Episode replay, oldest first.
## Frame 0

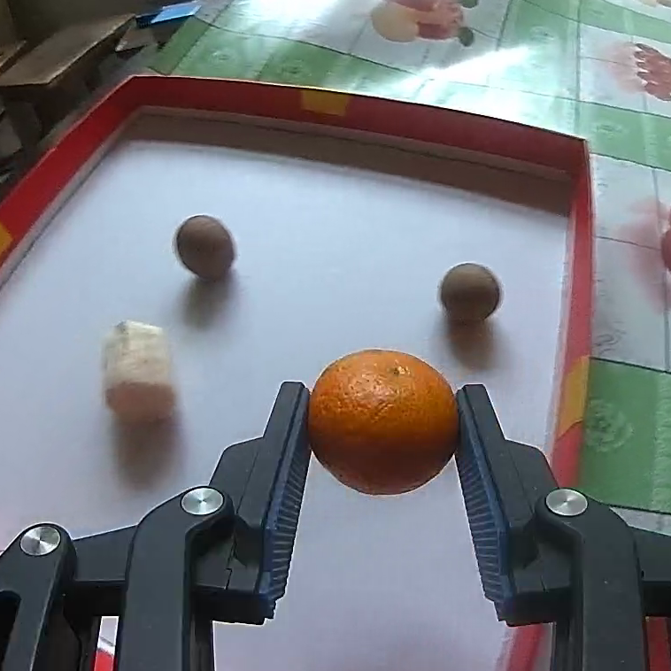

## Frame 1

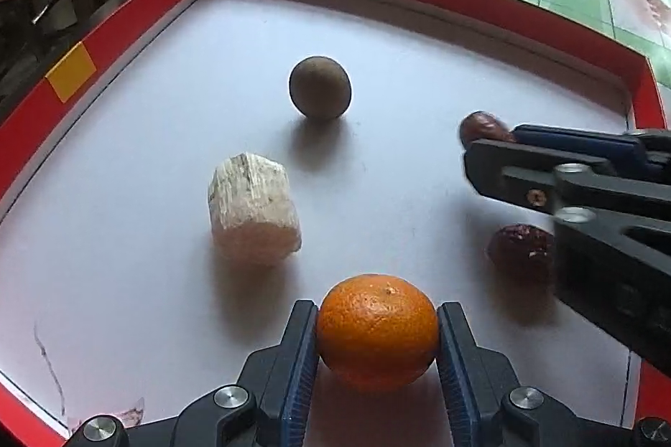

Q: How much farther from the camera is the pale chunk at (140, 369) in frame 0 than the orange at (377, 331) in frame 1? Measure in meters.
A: 0.062 m
